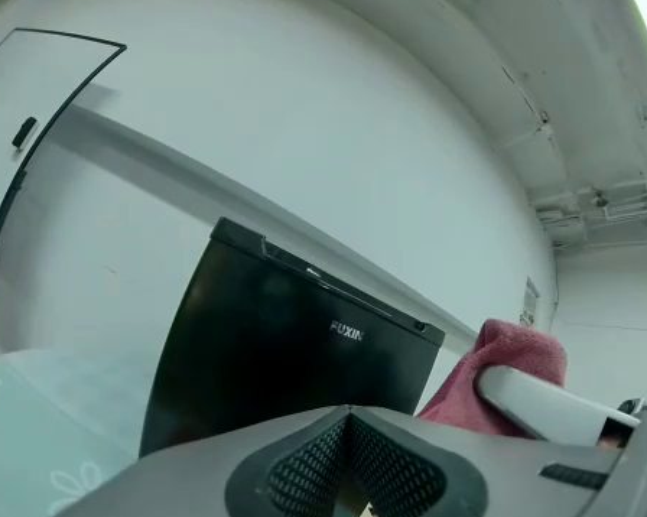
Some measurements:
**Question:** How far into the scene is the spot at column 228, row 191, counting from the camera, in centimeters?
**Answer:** About 77.4 cm

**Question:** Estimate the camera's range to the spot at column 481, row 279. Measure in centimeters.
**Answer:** About 110.3 cm

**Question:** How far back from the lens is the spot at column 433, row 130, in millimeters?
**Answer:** About 1113 mm

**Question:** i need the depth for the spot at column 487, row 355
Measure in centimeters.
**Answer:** About 10.5 cm

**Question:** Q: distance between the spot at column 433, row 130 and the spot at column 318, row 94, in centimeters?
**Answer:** About 69.2 cm

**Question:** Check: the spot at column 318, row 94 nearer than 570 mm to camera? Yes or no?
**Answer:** No

